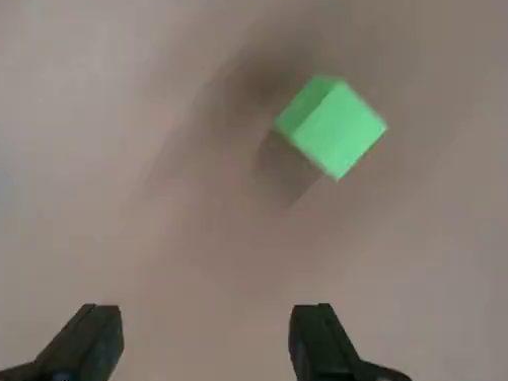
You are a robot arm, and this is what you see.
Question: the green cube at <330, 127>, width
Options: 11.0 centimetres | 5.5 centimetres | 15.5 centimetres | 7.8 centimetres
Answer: 7.8 centimetres

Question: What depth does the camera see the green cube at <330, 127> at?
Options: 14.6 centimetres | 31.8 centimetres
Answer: 31.8 centimetres

